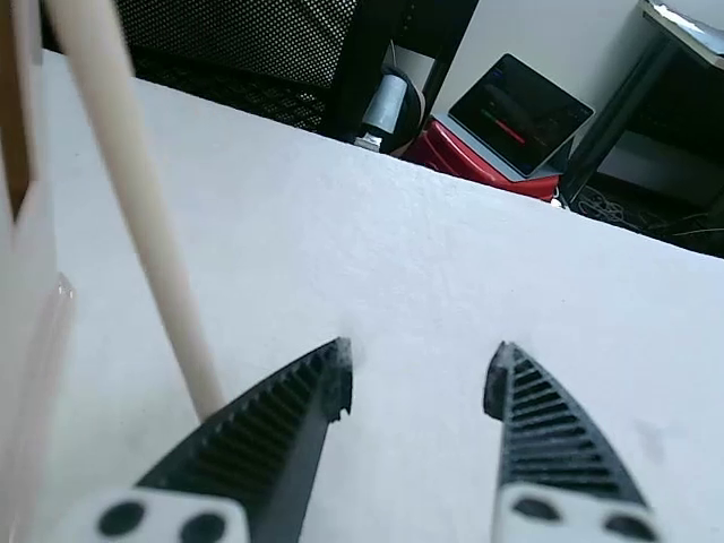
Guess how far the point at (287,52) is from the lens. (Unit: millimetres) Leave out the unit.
415
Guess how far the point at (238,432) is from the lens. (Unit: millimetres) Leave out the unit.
95
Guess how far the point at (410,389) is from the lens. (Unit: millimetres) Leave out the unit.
176
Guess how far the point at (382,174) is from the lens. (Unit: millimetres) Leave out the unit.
262
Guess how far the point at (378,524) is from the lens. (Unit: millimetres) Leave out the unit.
142
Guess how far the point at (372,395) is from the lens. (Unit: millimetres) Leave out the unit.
170
